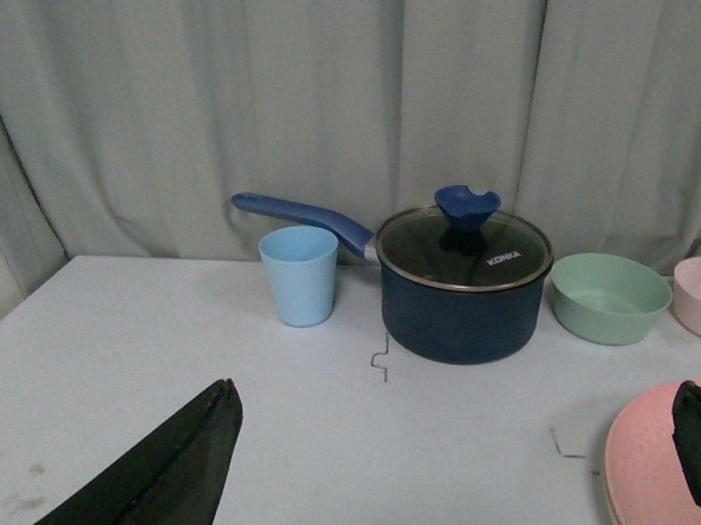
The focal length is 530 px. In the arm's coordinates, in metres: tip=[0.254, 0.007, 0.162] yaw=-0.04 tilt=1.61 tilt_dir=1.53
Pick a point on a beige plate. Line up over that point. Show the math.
Beige plate: pixel (613, 523)
Spot straight below the gripper: below the picture
Error right in the picture ≈ 0.138 m
Error up in the picture ≈ 0.144 m
Picture right, in the arm's axes = (cos(yaw), sin(yaw)) = (cos(-0.04), sin(-0.04)) = (0.999, -0.040)
Picture up, in the arm's axes = (-sin(yaw), cos(yaw)) = (0.040, 0.999)
Move = error right × picture right + error up × picture up = 0.138 × (0.999, -0.040) + 0.144 × (0.040, 0.999) = (0.144, 0.138) m
New position = tip + move = (0.254, 0.007) + (0.144, 0.138) = (0.398, 0.145) m
Distance to move = √(0.144² + 0.138²) = 0.199 m
Lined up already (within 0.02 m)? 0.199 ≥ 0.02, so no
